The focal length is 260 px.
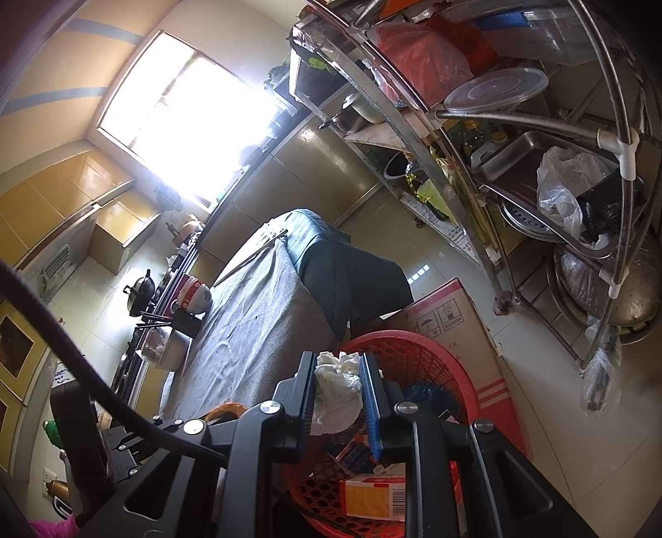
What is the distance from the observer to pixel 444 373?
241 mm

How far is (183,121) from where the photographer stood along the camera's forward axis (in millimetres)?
1571

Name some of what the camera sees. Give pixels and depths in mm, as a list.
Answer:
- cardboard box (447, 323): 377 mm
- crumpled white tissue (335, 393): 112 mm
- red lattice basket (418, 356): 266 mm

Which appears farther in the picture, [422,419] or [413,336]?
[413,336]

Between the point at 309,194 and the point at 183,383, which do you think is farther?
the point at 309,194

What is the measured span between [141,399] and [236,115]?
2168 mm

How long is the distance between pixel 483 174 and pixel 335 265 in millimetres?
323

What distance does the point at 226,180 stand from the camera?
2.02 meters

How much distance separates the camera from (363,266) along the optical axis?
19.16 inches

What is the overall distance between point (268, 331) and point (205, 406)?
0.24 m

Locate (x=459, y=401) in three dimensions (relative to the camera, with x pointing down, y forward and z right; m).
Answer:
(0.124, 0.245, 0.141)

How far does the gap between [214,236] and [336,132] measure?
48.02 inches

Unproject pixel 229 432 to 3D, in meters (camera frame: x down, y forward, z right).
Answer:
(0.045, 0.069, -0.034)

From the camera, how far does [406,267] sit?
1116mm

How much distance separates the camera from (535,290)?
1.874 feet

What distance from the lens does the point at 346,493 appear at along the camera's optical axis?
20.9 centimetres

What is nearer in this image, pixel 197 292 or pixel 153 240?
pixel 197 292

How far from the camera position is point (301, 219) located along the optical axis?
548mm
